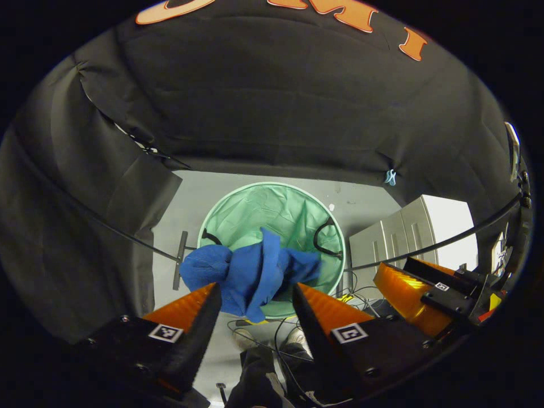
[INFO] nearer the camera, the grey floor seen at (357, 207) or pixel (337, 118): pixel (337, 118)
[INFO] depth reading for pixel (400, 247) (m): 0.476
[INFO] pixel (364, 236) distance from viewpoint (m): 0.697
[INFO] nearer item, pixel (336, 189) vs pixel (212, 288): pixel (212, 288)
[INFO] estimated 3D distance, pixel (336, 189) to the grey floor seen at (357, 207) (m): 0.182
